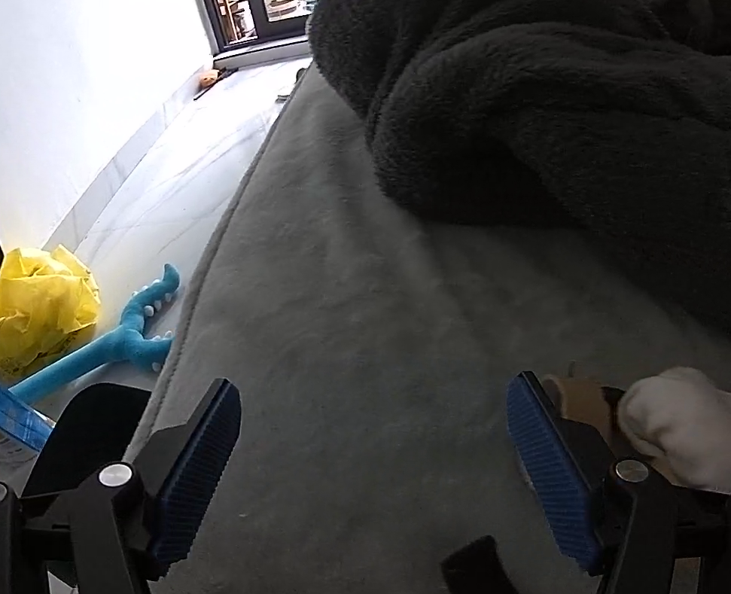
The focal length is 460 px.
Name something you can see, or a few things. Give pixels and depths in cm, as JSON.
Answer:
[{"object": "yellow plastic bag", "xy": [35, 312], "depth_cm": 81.2}, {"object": "dark fleece blanket", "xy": [637, 112], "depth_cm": 18.7}, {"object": "brown tape roll", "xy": [580, 398], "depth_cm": 14.8}, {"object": "grey bed", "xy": [344, 353], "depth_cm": 22.5}, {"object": "teal toy", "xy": [111, 345], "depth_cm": 81.7}, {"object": "white crumpled wad", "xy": [697, 443], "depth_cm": 12.2}]

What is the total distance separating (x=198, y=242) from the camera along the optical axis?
1.073 meters

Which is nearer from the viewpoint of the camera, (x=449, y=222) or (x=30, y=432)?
(x=449, y=222)

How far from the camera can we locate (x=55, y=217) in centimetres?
109.1

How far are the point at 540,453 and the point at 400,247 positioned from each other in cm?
19.2

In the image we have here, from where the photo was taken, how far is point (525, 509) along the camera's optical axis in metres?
0.161

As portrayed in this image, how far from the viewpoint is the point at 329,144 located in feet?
1.244

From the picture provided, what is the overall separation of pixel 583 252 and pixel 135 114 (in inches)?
65.26

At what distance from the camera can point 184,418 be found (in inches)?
8.50

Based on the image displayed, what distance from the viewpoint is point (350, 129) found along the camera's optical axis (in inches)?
15.38

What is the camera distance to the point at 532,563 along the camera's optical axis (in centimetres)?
14.4

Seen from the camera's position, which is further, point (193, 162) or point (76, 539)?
point (193, 162)

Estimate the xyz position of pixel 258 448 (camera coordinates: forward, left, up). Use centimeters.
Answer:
(19.5, 4.7, -6.8)

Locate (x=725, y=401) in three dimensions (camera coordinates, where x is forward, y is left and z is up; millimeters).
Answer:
(131, -133, -42)

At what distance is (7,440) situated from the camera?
1.906 feet

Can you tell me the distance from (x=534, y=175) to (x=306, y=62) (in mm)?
1903

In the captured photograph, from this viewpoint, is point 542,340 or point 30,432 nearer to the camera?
point 542,340

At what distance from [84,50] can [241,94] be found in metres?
0.707
